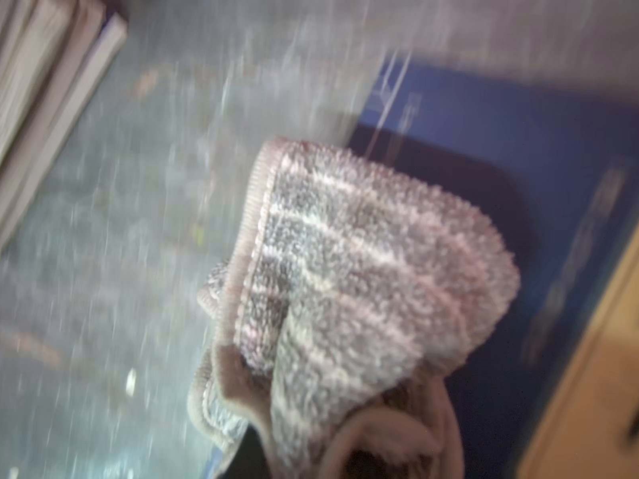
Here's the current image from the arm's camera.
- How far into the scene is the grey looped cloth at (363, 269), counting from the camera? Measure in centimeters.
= 6.4
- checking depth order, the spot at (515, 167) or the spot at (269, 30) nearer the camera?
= spot at (515, 167)
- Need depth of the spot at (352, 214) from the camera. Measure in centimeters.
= 6.9
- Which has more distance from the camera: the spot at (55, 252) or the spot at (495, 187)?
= spot at (55, 252)
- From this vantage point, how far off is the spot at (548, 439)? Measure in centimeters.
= 8.0
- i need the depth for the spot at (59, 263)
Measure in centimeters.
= 16.8
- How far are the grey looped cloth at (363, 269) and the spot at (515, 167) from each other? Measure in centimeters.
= 6.6
